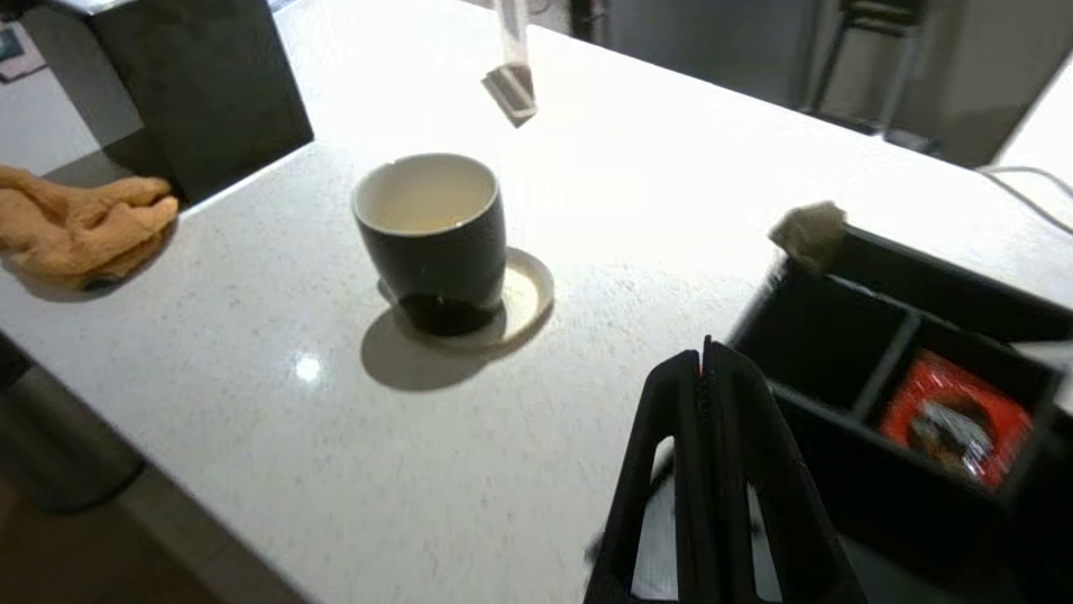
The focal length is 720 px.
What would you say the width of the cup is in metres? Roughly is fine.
0.08
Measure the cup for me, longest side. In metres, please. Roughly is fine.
0.12
